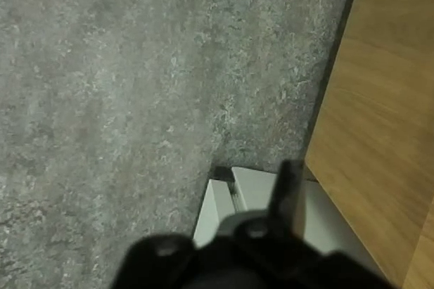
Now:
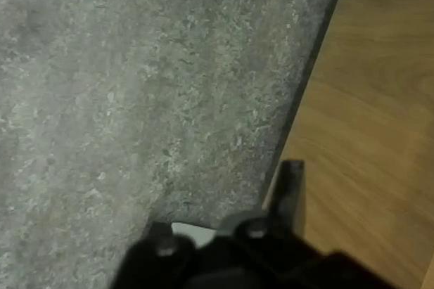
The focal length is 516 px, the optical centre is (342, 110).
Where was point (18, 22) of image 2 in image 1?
[94, 0]
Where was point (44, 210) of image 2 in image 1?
[126, 159]
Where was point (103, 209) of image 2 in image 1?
[173, 157]
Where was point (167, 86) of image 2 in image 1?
[220, 49]
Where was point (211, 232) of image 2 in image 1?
[264, 174]
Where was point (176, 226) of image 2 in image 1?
[235, 170]
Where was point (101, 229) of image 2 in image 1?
[173, 174]
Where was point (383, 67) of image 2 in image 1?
[405, 22]
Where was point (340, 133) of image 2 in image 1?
[372, 80]
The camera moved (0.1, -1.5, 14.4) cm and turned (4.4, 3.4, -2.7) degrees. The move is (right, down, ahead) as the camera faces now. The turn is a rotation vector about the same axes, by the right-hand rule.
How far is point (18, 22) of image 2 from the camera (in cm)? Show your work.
In image 1: (94, 0)
Lens distortion: small
Corrected for the turn = (94, 0) rotated by (-4.4, -3.4, 2.7) degrees = (64, 26)
Parallax in x = 64 - 18 = 46 px
Pixels from centre = 64 - 342 = -278 px
Depth = (focal length * move right - pixels from centre * move ahead) / parallax = (516 * 0.1 - (-278) * 14.4) / 46 = (51.6 - (-4003.2)) / 46 = 4054.8 / 46 = 88.1 cm
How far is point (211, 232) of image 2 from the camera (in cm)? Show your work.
In image 1: (264, 174)
Lens distortion: small
Corrected for the turn = (264, 174) rotated by (-4.4, -3.4, 2.7) degrees = (227, 211)
Parallax in y = 211 - 232 = -21 px
Pixels from centre = 211 - 110 = 101 px
Depth = (focal length * move down - pixels from centre * move ahead) / parallax = (516 * (-1.5) - 101 * 14.4) / (-21) = (-774 - 1454.4) / (-21) = -2228.4 / (-21) = 106.1 cm
